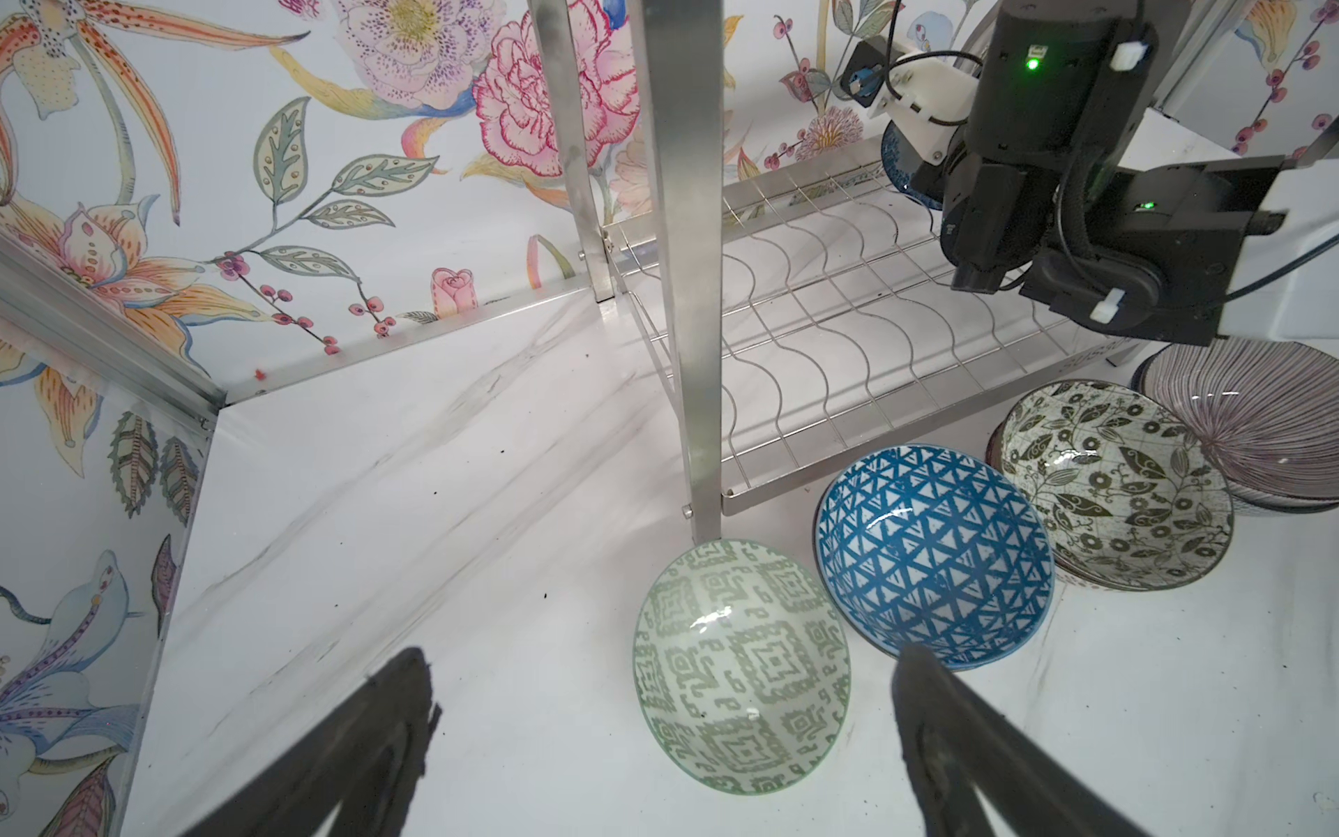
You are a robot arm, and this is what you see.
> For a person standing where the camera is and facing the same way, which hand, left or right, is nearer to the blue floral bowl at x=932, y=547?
right
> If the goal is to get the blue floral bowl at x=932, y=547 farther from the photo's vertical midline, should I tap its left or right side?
left
